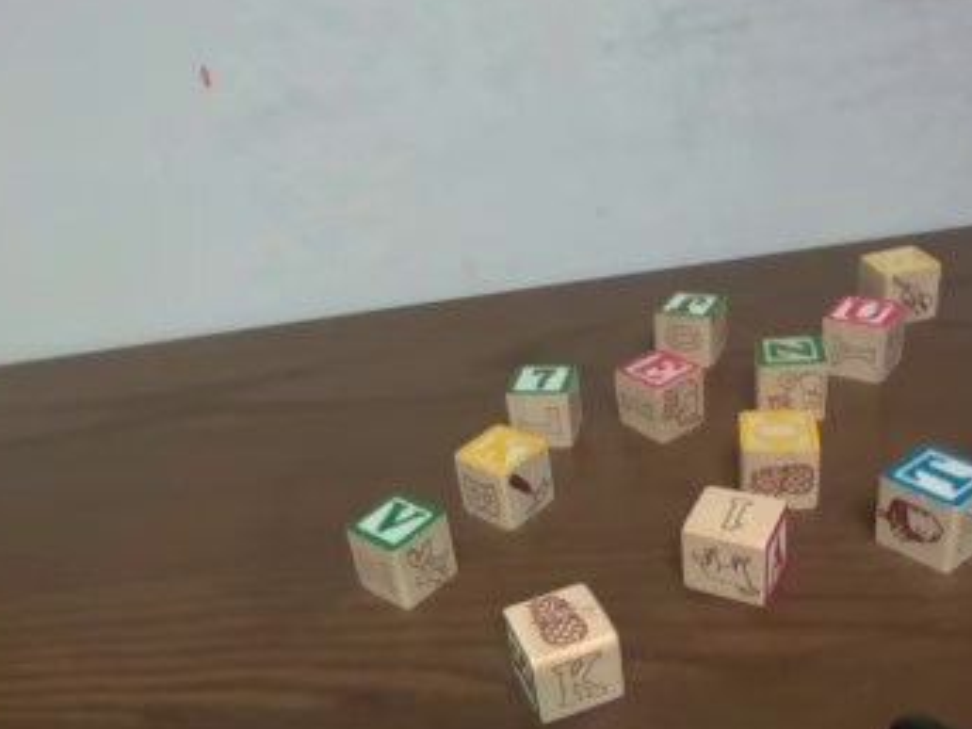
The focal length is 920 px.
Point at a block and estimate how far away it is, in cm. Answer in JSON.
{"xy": [563, 631], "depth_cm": 29.9}
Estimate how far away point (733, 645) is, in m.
0.321
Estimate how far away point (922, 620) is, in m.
0.314
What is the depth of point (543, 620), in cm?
30.6
